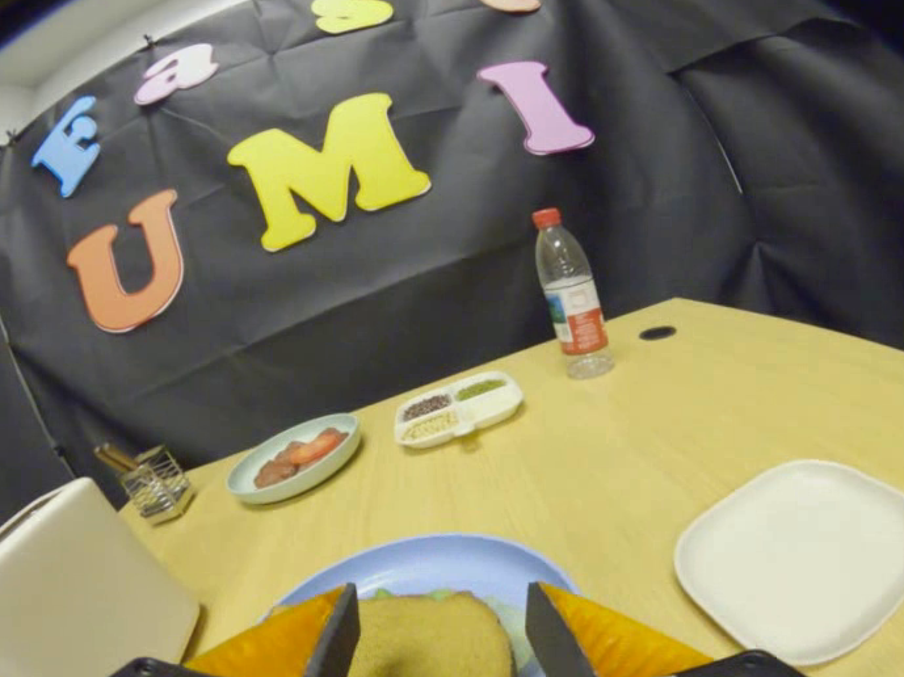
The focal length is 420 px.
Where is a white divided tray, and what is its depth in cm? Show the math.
Pixel: (461, 416)
Opposite edges: (395, 430), (519, 387)
Size in the image = sqrt((519 - 395)^2 + (430 - 387)^2) = 131 px
True size: about 17.0 cm
Distance = focal length * true size / size in the image = 420 * 17.0 / 131 = 54.5 cm
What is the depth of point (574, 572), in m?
0.23
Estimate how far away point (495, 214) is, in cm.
76.2
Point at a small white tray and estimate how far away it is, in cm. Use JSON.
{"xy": [776, 593], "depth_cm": 14.1}
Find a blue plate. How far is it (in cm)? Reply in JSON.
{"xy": [484, 567], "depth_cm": 23.8}
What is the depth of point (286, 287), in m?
0.76
